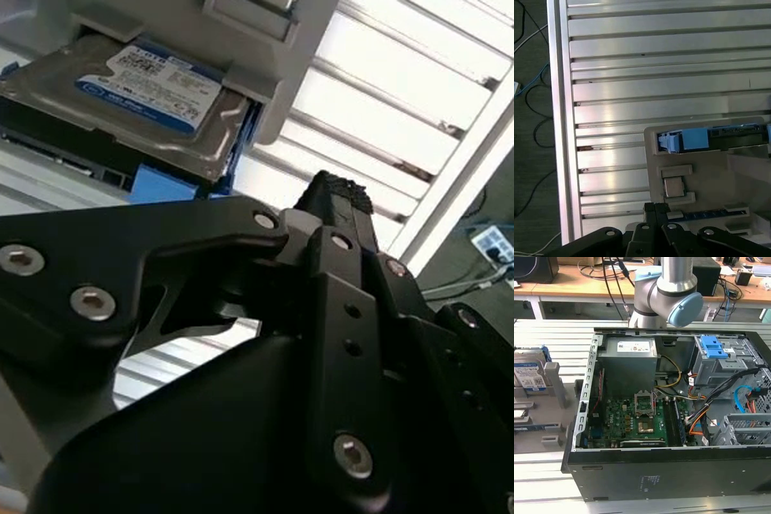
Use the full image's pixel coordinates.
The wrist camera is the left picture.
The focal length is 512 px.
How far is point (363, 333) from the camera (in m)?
0.09
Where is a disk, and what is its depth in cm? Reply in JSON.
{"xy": [144, 88], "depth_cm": 26.5}
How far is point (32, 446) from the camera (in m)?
0.06
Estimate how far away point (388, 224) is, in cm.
41.1
